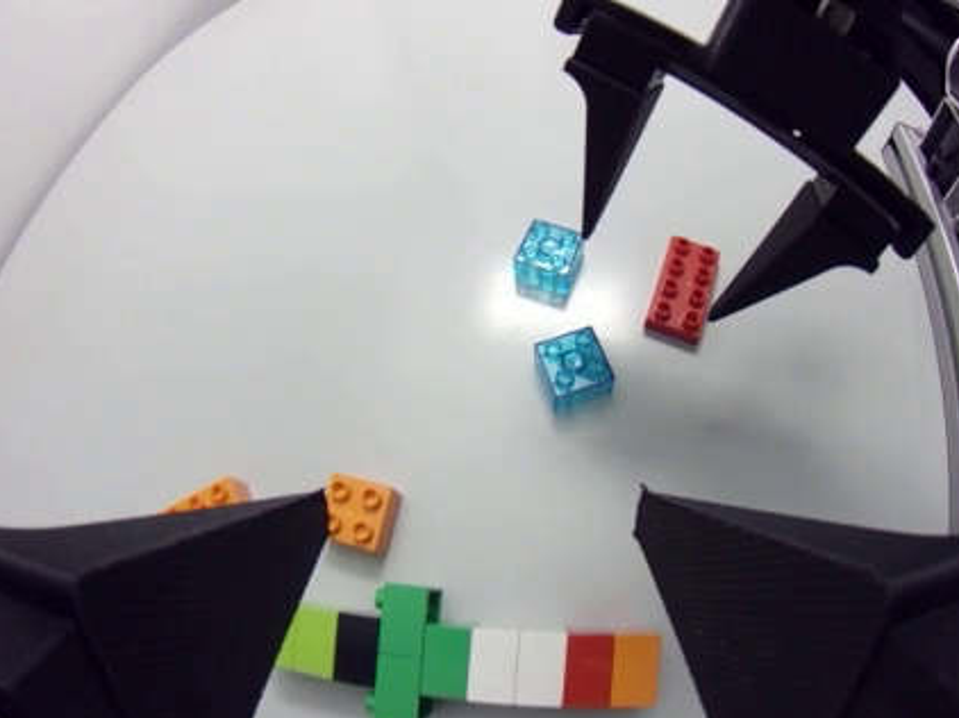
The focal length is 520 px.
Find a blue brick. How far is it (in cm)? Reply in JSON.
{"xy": [576, 373], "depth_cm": 24.4}
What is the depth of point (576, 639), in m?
0.182
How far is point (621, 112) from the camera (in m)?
0.163
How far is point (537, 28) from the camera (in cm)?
41.6
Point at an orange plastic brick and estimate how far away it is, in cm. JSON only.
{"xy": [362, 501], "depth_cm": 22.5}
